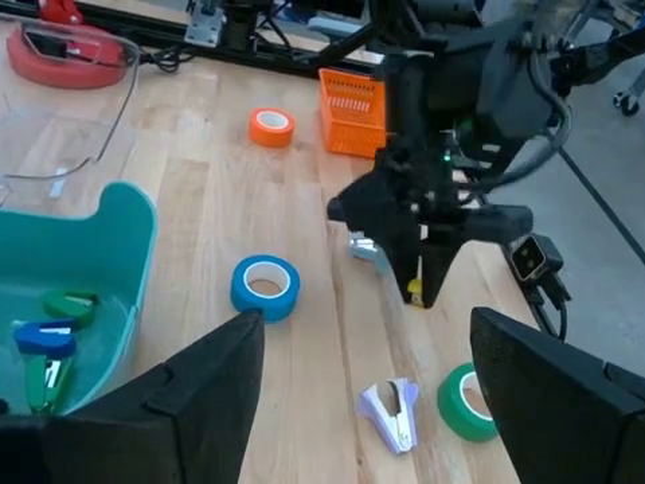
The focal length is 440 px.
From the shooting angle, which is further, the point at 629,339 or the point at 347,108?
the point at 629,339

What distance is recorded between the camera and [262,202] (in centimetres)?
50.0

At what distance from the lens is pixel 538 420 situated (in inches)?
3.03

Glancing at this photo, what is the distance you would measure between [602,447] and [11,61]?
27.94 inches

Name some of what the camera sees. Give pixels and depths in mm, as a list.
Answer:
- green tape (469,402): 353 mm

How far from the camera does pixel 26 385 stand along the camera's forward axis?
297 mm

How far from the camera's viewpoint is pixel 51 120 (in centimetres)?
51.2

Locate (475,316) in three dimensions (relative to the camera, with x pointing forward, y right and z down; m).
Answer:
(0.104, 0.037, 0.018)

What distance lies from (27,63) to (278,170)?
1.128ft

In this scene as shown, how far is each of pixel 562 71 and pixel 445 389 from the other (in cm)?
70.0

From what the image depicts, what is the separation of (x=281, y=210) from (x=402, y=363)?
21.7 centimetres

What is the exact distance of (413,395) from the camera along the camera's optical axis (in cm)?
34.9

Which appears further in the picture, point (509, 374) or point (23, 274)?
point (23, 274)

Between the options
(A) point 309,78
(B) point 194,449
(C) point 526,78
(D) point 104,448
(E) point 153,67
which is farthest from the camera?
(A) point 309,78

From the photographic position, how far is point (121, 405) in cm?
6.1

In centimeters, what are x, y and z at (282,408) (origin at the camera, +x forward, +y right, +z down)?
(33.7, -3.1, 12.9)

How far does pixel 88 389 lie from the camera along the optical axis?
1.020 ft

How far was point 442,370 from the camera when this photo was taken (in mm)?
398
